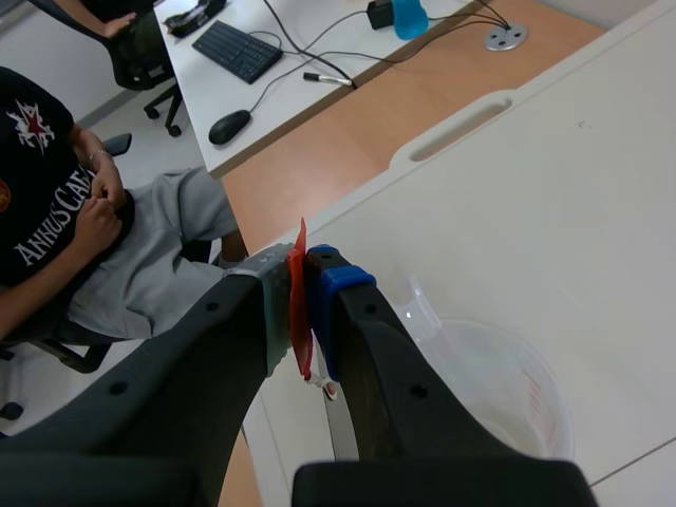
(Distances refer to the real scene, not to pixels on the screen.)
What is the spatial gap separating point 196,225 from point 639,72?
3.519ft

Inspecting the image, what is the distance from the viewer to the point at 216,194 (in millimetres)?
1172

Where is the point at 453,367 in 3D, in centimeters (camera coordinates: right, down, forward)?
(7.2, 7.6, 26.9)

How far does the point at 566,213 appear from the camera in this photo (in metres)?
0.29

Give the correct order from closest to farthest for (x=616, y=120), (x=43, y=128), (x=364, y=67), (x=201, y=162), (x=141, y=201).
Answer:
(x=616, y=120) < (x=364, y=67) < (x=43, y=128) < (x=141, y=201) < (x=201, y=162)

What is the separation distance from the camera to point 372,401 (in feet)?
0.23

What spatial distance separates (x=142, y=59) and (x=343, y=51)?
1.79 meters

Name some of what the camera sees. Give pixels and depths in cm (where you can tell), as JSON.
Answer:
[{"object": "seated person", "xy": [96, 243], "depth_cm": 103.2}, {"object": "orange handle", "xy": [298, 299], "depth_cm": 12.1}, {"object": "empty beaker", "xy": [496, 394]}]

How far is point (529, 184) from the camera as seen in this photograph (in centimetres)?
31.8

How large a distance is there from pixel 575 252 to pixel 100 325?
1128mm

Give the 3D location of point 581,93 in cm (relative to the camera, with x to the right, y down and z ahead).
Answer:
(20.0, -13.3, 34.3)

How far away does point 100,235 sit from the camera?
103.9 cm

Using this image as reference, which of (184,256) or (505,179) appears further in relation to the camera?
(184,256)

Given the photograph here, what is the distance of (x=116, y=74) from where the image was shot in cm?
224.6

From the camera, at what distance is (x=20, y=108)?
952 millimetres

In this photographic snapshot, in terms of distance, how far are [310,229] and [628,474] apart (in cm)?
27.7

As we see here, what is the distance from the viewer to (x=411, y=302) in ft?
0.99

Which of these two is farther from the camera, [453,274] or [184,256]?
[184,256]
